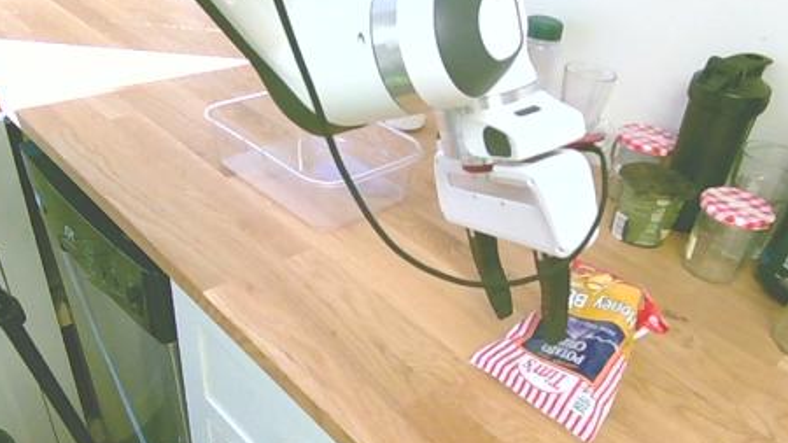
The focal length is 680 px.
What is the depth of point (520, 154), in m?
0.50
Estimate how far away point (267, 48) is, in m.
0.46
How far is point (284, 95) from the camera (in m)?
0.49
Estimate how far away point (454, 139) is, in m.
0.55
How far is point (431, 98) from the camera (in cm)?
45.8
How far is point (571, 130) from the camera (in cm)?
50.8
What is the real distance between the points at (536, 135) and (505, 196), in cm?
7.6
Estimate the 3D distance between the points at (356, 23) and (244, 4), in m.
0.07
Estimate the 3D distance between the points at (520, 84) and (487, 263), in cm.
18.4
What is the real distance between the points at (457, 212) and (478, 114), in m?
0.14
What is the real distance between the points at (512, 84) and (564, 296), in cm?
18.3
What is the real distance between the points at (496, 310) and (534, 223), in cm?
15.7
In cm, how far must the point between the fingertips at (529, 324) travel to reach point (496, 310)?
4.2
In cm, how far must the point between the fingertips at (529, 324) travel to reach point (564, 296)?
6.9
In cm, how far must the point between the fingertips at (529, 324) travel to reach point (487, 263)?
7.1
